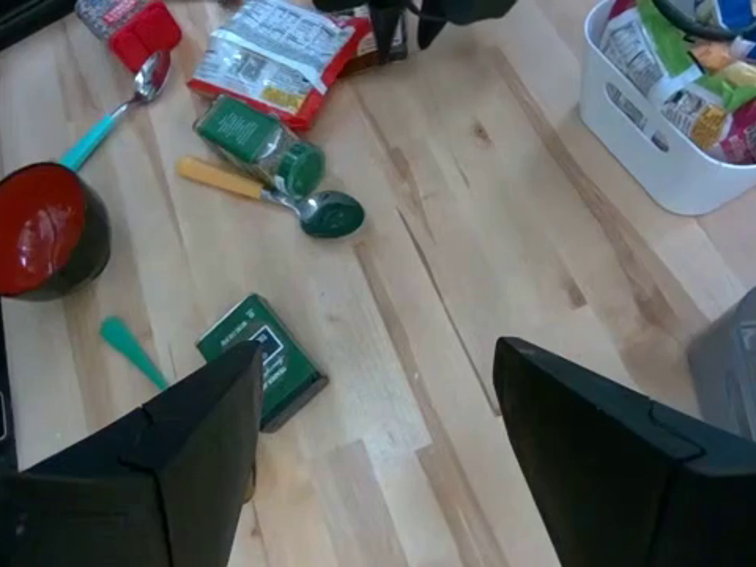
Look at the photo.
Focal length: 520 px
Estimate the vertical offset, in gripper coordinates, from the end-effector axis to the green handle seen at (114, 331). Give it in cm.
Go 13.3 centimeters down.

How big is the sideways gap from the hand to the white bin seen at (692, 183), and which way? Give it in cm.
About 19.8 centimeters to the right.

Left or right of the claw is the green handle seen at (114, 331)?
Left, no doubt.

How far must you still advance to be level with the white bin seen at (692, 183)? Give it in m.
Still 0.207 meters.

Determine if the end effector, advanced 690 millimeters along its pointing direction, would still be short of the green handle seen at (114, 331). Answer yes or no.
No.

